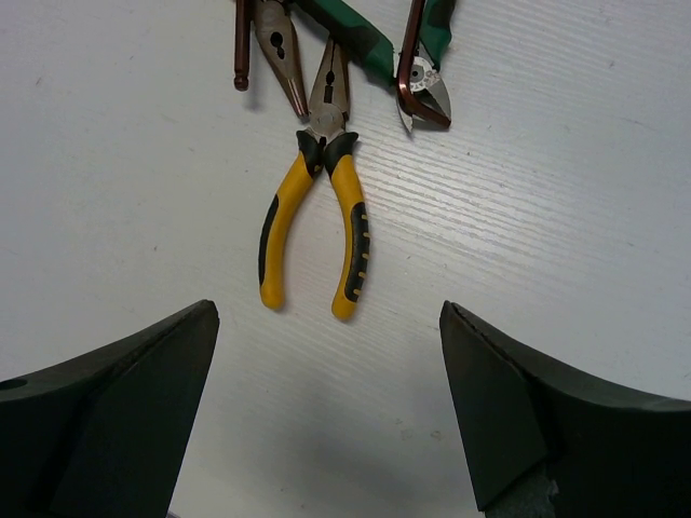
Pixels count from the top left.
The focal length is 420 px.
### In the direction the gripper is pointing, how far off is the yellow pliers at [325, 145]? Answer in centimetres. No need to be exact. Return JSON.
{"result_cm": 11}

